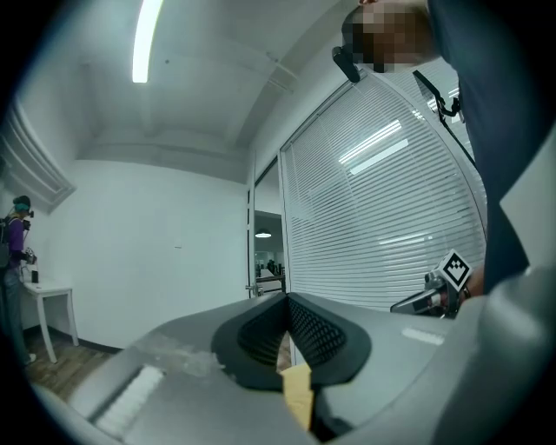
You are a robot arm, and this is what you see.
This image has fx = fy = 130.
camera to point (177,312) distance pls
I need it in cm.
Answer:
106.3
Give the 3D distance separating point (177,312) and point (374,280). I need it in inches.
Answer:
71.5
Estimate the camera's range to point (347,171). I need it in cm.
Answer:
66.5
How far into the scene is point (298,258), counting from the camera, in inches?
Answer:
36.2
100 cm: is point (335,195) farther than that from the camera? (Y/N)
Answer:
N.
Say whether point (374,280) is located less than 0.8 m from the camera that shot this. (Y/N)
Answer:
Y.
